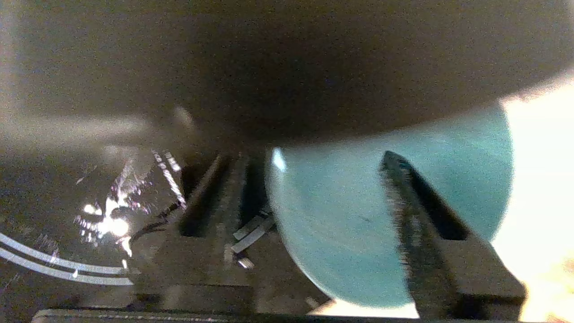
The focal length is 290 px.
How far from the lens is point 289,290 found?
189 millimetres

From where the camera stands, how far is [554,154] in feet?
0.716

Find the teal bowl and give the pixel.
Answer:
(350, 215)

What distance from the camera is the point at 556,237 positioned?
0.715ft

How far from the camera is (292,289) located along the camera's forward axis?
189mm

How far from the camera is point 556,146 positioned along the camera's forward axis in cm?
21.8

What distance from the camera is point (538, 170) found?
22.1 centimetres

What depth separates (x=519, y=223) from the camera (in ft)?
0.731
